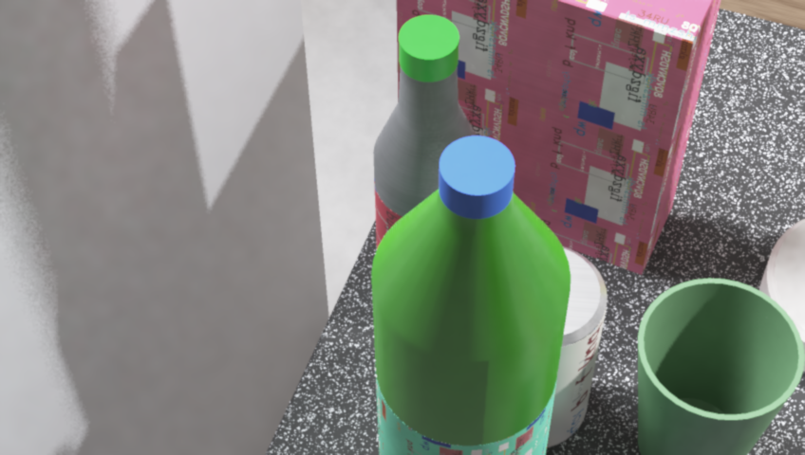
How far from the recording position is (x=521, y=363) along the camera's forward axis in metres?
0.637

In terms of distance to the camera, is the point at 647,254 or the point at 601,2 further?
the point at 647,254

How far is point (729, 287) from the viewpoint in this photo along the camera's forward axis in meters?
0.798

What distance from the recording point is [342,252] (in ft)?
5.622

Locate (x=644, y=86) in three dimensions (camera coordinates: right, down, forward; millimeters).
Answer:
(130, -76, 797)

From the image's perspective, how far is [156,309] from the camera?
111.8cm

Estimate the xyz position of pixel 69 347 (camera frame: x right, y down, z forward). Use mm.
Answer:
(-222, 80, 984)

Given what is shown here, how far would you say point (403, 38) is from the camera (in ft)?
2.415

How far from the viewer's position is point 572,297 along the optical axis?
77.5 centimetres

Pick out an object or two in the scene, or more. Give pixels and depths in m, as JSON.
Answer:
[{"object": "cup", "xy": [713, 368], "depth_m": 0.849}]

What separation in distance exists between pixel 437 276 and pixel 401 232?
1.29 inches

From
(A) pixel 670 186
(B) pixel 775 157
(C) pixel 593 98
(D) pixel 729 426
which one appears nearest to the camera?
(D) pixel 729 426

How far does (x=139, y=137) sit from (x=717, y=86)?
39.8 centimetres

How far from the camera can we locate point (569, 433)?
2.801 feet

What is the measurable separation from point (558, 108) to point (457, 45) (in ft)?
0.413

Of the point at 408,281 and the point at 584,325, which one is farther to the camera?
the point at 584,325

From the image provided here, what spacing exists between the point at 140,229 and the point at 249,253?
0.861 ft

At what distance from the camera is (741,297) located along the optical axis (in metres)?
0.799
